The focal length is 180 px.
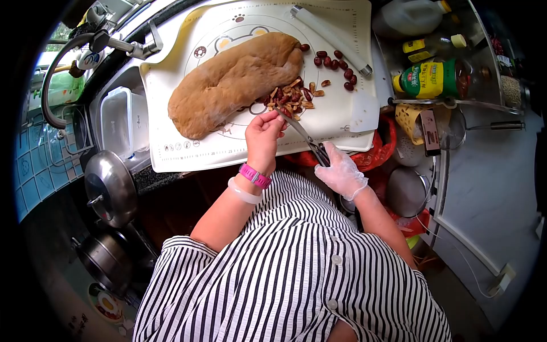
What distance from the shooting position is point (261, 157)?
309 millimetres

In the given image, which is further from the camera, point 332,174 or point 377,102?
point 377,102

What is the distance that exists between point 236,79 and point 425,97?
44.8cm

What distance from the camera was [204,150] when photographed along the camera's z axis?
16.86 inches

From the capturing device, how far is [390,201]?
0.712 metres

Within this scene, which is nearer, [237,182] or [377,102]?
[237,182]

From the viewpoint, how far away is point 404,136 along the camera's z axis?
21.17 inches

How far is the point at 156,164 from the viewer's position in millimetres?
447

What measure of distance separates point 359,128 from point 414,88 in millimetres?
195

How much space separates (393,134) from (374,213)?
330 millimetres

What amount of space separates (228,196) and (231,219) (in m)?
0.044

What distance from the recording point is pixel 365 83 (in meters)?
0.393

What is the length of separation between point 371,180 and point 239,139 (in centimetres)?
81.8

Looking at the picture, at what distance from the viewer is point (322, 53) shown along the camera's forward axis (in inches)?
14.07

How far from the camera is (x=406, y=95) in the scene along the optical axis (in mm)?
349

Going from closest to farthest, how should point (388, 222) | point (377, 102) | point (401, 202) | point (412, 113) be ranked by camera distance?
1. point (388, 222)
2. point (412, 113)
3. point (377, 102)
4. point (401, 202)

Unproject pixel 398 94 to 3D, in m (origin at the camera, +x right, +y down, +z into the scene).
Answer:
(0.325, -0.221, 0.375)

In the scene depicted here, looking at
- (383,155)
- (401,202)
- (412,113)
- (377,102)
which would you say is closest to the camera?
(412,113)

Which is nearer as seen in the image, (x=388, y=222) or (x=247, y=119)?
(x=388, y=222)

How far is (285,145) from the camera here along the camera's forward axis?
447 mm

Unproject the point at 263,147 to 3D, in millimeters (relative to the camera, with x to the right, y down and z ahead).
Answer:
(-35, -46, 313)

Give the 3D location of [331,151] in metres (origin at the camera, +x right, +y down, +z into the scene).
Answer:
(0.104, -0.045, 0.354)

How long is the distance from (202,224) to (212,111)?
0.247 meters
